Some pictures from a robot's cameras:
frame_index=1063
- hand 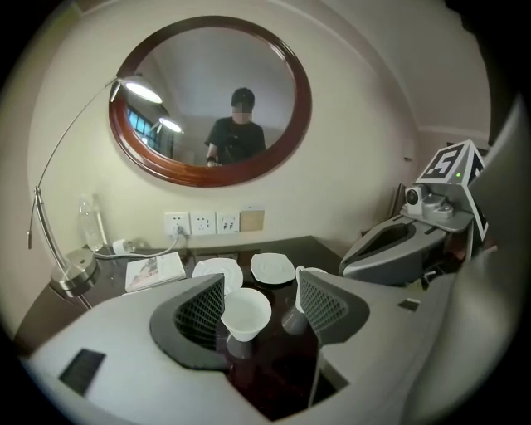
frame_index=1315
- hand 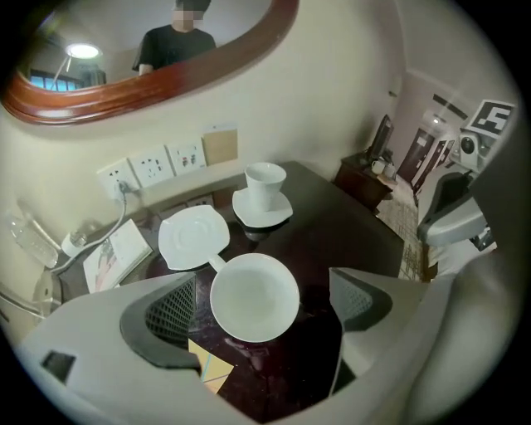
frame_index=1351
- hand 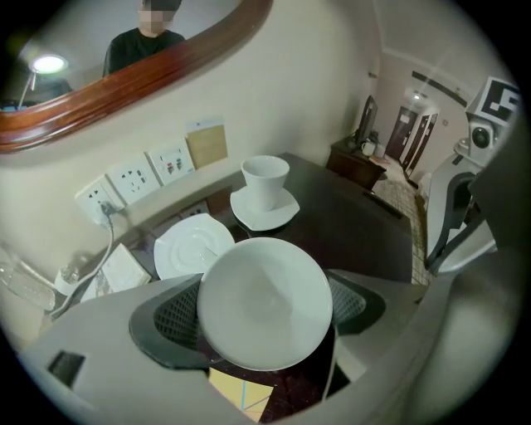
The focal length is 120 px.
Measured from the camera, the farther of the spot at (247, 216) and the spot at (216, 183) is the spot at (216, 183).
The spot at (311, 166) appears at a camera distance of 44.0cm.
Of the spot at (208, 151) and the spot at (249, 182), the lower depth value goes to the spot at (249, 182).
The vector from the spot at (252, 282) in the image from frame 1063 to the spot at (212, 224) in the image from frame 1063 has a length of 25.5cm.
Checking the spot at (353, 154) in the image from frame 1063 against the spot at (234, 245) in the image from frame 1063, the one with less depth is the spot at (234, 245) in the image from frame 1063.
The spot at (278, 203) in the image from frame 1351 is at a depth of 28.5cm.
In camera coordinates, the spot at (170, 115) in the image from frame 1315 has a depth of 20.2cm.
